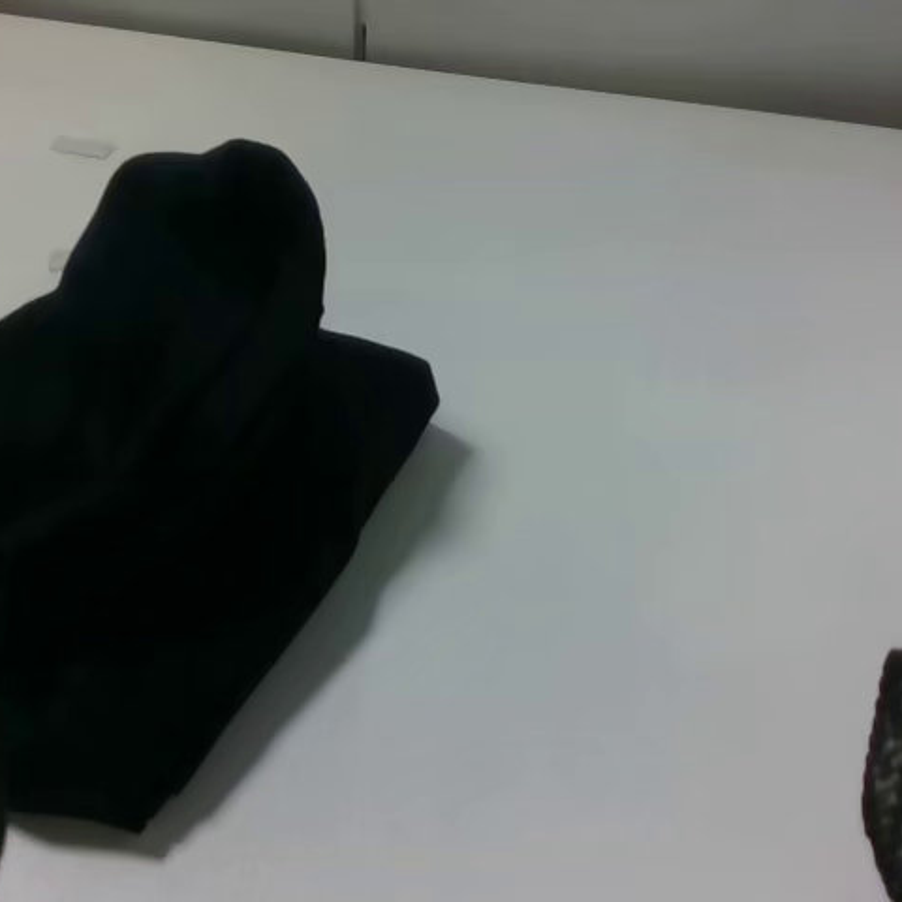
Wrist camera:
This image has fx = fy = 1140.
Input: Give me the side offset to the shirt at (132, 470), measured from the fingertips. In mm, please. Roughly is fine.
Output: left: 76
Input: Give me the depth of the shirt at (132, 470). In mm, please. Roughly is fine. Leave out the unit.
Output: 344
